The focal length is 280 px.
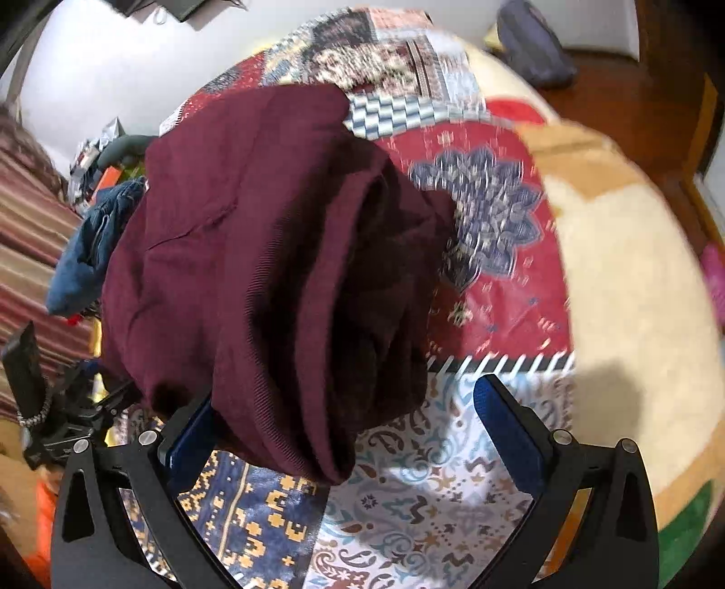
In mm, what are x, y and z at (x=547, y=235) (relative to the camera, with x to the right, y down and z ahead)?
(119, -40, 142)

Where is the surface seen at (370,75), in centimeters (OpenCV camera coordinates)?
(2.2, -35.1, 33.3)

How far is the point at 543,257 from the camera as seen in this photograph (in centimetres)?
13.9

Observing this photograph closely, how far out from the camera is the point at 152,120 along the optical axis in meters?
1.081

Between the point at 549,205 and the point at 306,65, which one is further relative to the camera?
the point at 306,65

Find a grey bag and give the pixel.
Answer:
[530, 45]

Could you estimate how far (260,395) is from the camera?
7.2 centimetres

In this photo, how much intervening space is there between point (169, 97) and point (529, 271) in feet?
5.978

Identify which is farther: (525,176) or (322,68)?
(322,68)

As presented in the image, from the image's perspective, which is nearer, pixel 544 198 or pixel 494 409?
pixel 494 409

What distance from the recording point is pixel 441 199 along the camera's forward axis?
0.174 meters

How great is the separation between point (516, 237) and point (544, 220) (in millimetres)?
26

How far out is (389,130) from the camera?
0.807 ft

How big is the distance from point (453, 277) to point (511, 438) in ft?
0.349

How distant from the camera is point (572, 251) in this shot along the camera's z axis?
131 millimetres

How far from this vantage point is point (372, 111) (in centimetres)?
27.2

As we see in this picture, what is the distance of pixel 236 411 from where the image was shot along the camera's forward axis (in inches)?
3.04

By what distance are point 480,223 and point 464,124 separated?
119mm
